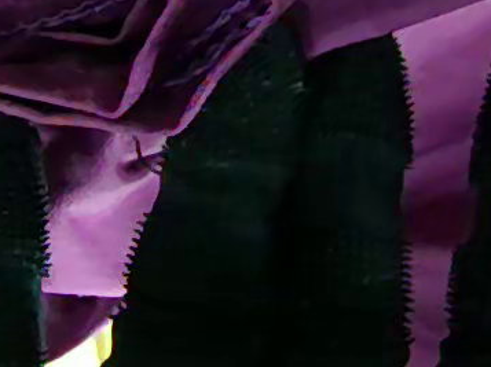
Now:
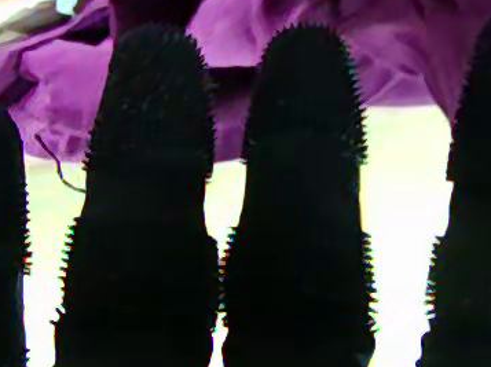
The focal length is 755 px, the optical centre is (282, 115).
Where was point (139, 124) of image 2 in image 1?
moved
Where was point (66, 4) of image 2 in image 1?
out of view
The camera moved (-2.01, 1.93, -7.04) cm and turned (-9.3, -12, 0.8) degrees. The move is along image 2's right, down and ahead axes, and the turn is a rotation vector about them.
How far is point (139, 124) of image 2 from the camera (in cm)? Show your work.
In image 1: it moved, so can't triangulate
Estimated depth ≈ 10.3 cm
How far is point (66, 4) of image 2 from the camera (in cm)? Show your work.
In image 1: out of view, so can't triangulate
Estimated depth ≈ 19.5 cm
